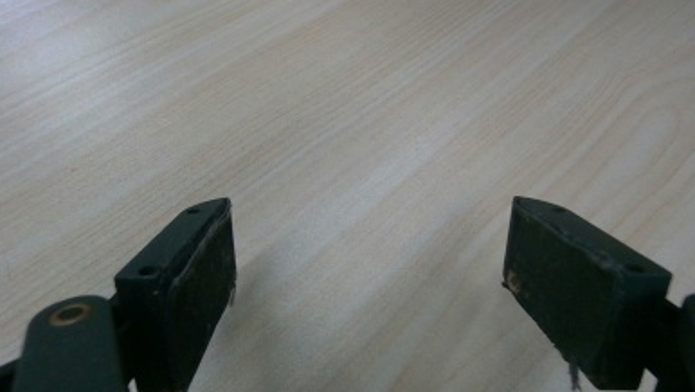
What's the camera depth reading for point x=202, y=389? Reply in plain English.
From the viewpoint of this photo, point x=202, y=389 is 10.0 cm away.
What's the camera depth reading for point x=555, y=114? Reply in plain English.
From the viewpoint of this photo, point x=555, y=114 is 14.9 cm away.
What's the camera depth reading for point x=519, y=383? Reply in plain English.
From the viewpoint of this photo, point x=519, y=383 is 10.5 cm away.
What's the camera depth reading for point x=85, y=180? Reply in plain English.
From the viewpoint of this photo, point x=85, y=180 is 12.5 cm away.
What's the camera depth reading for point x=76, y=189? Reply in plain English.
From the viewpoint of this photo, point x=76, y=189 is 12.4 cm away.
What's the camera depth reading for point x=481, y=252? Reply in plain English.
From the viewpoint of this photo, point x=481, y=252 is 12.2 cm away.
